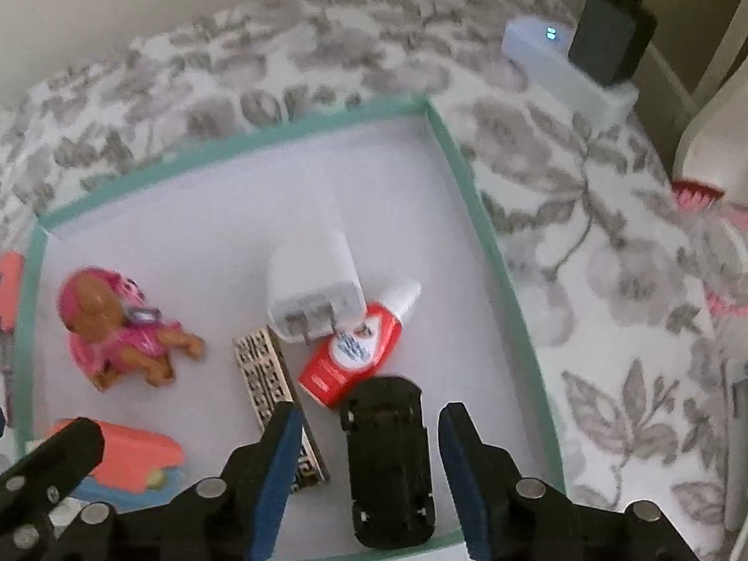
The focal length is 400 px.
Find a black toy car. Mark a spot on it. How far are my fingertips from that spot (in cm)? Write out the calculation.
Where the fingertips would meet: pixel (369, 417), depth ≈ 12.9 cm
Black toy car: pixel (390, 469), depth ≈ 15.5 cm
Forward = object depth - fingertip depth = 15.5 - 12.9 = 2.6 cm
Right of the fingertips ≈ 0.9 cm
Down from the fingertips ≈ 3.0 cm
Straight-line distance = √(forward² + right² + down²) = √(2.6² + 0.9² + 3.0²) = 4.1 cm
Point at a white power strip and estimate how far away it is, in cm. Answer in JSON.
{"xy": [535, 42], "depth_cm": 24.0}
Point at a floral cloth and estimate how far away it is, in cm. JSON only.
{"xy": [578, 201], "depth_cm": 22.1}
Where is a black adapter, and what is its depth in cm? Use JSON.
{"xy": [614, 30], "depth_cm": 17.6}
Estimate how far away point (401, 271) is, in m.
0.21
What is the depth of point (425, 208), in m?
0.22
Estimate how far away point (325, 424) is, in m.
0.19
